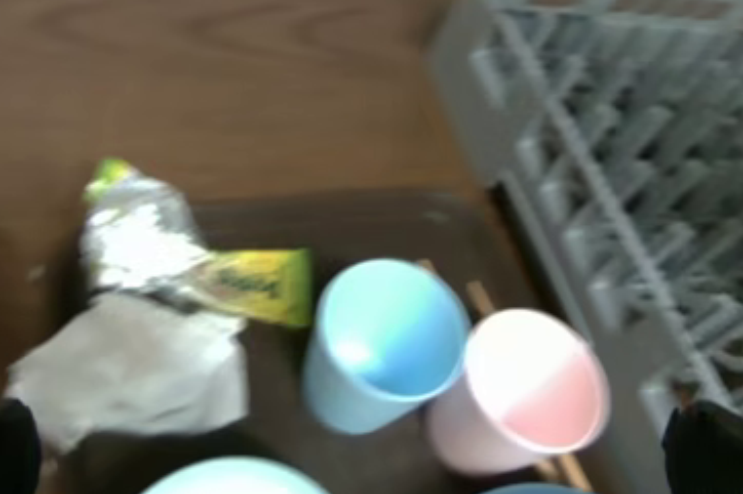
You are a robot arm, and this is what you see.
| left/right shift for the blue cup (centimetres; positive means right) | 1.5 |
| forward reach from the gripper tips to the blue cup (centimetres) | 24.2 |
